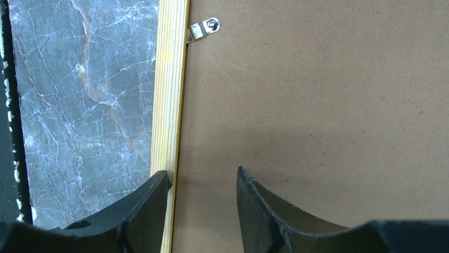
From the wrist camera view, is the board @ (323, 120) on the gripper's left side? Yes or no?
no
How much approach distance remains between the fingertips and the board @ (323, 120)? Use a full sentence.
In the pointing direction, the distance still to close between the jaws and the board @ (323, 120) is 2.6 cm.
